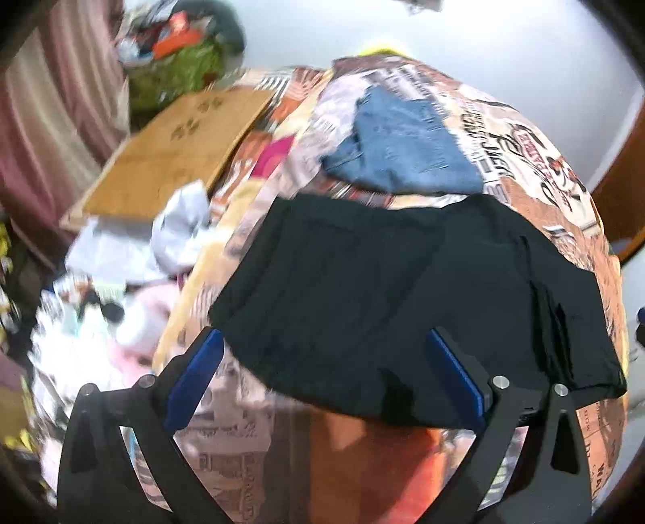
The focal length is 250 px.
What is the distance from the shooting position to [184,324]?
0.170 metres

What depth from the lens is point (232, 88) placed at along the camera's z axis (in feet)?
2.121

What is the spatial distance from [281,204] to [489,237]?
0.221m

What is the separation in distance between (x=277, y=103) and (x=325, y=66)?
2.723ft

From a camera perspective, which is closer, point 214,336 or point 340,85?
point 214,336

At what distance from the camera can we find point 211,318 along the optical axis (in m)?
0.170

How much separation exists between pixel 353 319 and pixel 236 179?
14.25 inches

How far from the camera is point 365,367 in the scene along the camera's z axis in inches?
6.09

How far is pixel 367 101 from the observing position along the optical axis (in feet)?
1.371

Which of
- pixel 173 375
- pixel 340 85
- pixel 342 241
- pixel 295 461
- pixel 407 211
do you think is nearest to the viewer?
pixel 173 375

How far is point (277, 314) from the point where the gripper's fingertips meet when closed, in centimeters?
6.2

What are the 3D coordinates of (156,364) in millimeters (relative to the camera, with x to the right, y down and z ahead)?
(-135, 84, 153)

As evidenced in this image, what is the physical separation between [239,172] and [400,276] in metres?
0.367

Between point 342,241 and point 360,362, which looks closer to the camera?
point 360,362

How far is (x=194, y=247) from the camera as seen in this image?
1.066 feet

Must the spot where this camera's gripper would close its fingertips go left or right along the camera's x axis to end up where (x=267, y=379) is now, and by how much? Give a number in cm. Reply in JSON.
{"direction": "left", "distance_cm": 3.8}

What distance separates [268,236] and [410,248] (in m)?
0.134

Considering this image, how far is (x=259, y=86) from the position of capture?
68.1 centimetres

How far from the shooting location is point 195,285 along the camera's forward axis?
189 mm

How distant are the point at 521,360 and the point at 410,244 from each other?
0.149 m

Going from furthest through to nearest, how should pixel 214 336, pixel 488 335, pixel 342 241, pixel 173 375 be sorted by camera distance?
1. pixel 342 241
2. pixel 488 335
3. pixel 214 336
4. pixel 173 375

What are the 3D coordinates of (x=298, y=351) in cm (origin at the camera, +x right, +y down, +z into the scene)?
(-1.7, 6.3, 16.2)

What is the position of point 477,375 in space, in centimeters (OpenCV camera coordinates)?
(5.3, 4.0, 6.7)

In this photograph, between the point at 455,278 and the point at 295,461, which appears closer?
the point at 295,461

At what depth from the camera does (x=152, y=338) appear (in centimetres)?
24.4

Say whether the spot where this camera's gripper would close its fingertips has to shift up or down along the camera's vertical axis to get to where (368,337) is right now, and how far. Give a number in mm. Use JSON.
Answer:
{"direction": "down", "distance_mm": 21}

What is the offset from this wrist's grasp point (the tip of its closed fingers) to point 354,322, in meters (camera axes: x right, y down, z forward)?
(0.023, 0.012, 0.051)
